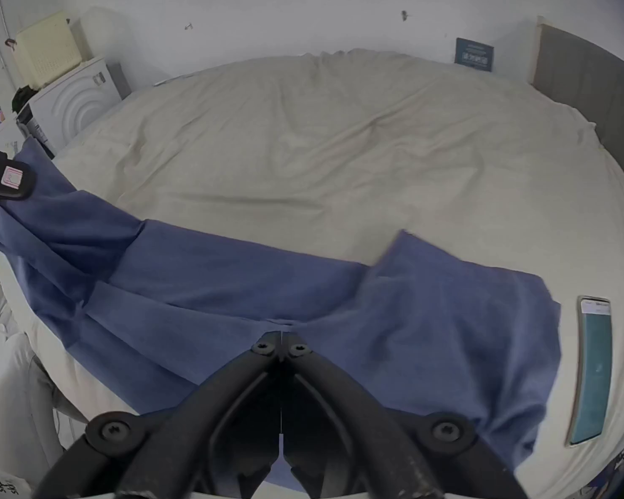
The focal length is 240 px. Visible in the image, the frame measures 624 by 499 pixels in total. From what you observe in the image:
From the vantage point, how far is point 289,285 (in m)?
0.20

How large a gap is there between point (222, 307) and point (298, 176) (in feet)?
0.58

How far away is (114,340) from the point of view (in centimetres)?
16.8

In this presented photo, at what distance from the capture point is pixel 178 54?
827mm

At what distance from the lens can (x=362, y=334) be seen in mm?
166

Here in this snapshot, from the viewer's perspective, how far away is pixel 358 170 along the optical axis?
27.7cm

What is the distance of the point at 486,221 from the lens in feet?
0.73

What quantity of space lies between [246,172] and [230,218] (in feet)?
0.26

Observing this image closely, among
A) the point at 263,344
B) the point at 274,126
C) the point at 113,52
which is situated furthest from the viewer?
the point at 113,52

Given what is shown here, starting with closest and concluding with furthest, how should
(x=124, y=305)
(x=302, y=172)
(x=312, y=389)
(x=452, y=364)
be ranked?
(x=312, y=389) → (x=452, y=364) → (x=124, y=305) → (x=302, y=172)

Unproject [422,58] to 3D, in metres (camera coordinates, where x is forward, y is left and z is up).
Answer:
(0.644, -0.442, 0.686)

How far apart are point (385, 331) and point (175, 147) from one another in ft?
1.43

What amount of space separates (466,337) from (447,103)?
0.44 meters

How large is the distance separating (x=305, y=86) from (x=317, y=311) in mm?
502

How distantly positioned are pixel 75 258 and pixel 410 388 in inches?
13.41

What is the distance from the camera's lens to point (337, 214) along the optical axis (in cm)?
24.7

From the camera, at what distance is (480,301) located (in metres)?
0.17

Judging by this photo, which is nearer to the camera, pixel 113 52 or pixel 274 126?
pixel 274 126

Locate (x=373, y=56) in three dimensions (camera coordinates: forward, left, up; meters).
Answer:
(0.621, -0.234, 0.642)

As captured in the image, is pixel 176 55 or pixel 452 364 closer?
pixel 452 364

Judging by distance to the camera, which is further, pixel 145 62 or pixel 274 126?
pixel 145 62

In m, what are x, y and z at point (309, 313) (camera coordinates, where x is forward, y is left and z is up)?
(0.187, 0.001, -0.051)

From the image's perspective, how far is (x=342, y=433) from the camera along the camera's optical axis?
2.03 inches
